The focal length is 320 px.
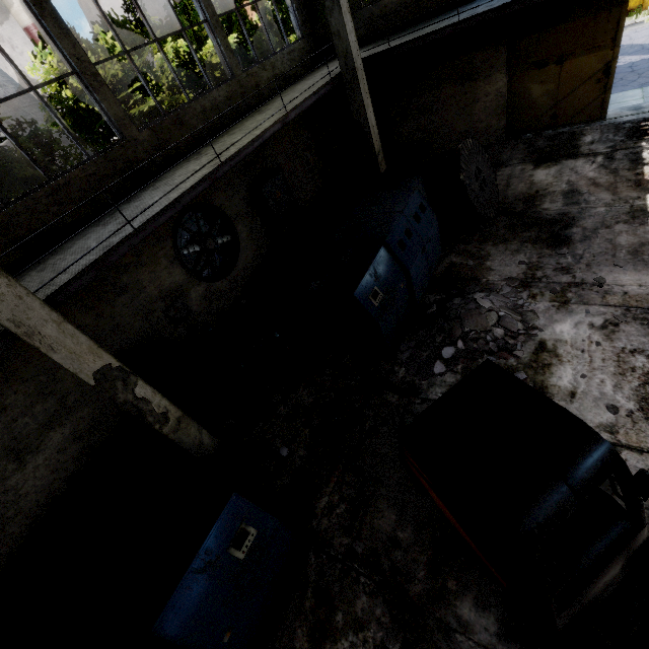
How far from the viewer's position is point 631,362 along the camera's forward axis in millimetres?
5082

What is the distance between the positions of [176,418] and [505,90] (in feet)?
44.2

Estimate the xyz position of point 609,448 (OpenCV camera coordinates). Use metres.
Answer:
(2.29, 1.00, 2.61)

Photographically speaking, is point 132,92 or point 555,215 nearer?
point 555,215

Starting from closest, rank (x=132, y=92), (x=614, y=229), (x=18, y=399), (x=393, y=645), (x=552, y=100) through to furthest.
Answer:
(x=393, y=645) → (x=18, y=399) → (x=614, y=229) → (x=552, y=100) → (x=132, y=92)

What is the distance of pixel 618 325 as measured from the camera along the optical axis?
5566 millimetres

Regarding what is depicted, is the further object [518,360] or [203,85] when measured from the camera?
[203,85]

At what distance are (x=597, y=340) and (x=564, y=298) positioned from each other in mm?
1102

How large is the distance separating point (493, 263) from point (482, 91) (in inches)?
285

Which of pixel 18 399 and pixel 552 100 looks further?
pixel 552 100

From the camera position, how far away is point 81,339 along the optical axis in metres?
4.46

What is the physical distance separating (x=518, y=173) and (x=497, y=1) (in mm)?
4190

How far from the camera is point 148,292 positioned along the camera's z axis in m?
8.07

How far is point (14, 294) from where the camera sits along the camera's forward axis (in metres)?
3.85

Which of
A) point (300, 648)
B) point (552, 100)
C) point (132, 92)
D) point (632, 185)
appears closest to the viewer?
point (300, 648)

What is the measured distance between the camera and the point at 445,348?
634cm

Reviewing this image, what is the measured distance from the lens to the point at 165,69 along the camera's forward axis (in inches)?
476

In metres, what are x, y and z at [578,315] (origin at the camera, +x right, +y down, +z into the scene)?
(4.65, -0.16, 5.95)

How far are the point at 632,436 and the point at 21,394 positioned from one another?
33.7ft

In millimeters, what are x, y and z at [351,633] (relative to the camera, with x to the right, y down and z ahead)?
(337, 3877, 4074)

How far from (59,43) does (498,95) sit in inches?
470

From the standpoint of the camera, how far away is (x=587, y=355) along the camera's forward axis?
5398 millimetres

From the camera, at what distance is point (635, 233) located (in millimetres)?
6762
